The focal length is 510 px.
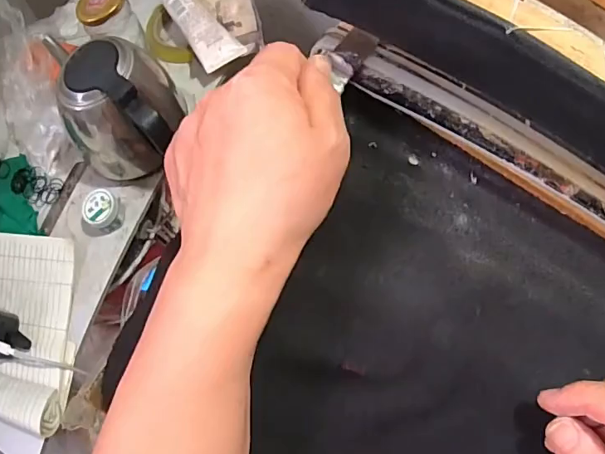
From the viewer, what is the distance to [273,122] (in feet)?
0.703

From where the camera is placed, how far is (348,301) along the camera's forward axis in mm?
251

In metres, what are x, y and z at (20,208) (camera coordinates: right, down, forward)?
(-0.338, -0.027, 0.541)

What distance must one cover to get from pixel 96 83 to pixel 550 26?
1.232 feet

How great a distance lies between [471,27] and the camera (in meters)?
0.201

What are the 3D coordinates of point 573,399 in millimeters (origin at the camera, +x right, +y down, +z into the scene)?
(118, 76, 192)

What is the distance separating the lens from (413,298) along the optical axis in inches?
9.83

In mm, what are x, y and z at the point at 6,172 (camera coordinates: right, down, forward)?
(-368, -72, 550)

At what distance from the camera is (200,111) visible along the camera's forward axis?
23.1 cm

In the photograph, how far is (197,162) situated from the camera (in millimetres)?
225

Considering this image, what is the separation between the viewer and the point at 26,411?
47.1 centimetres

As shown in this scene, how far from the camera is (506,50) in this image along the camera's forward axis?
19.9cm

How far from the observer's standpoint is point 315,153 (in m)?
0.216
